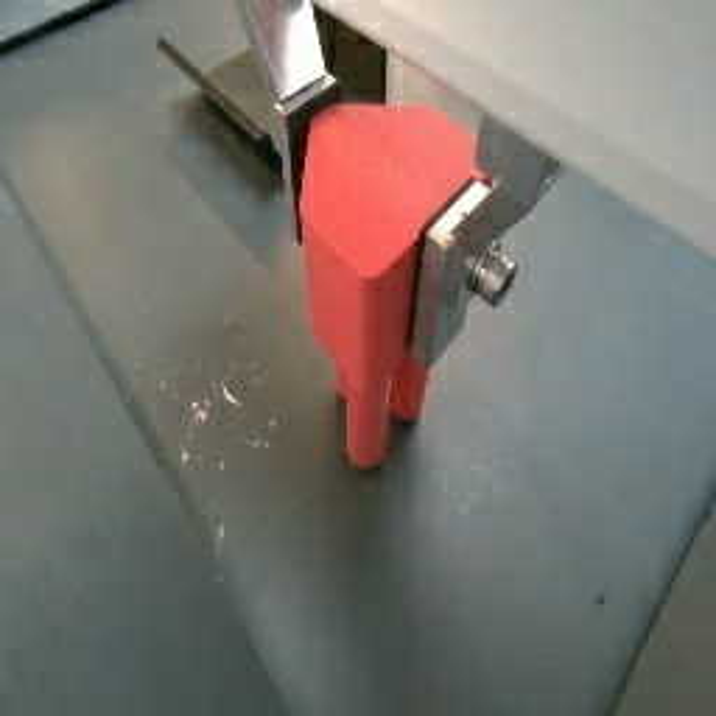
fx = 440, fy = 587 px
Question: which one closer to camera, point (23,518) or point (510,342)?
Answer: Point (23,518)

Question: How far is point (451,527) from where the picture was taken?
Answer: 18.3 cm

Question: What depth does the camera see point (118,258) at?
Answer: 25.8 cm

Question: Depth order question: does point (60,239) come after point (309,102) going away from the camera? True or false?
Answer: True

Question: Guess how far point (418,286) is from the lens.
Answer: 13.2 cm

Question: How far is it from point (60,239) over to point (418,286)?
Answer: 24.3 cm

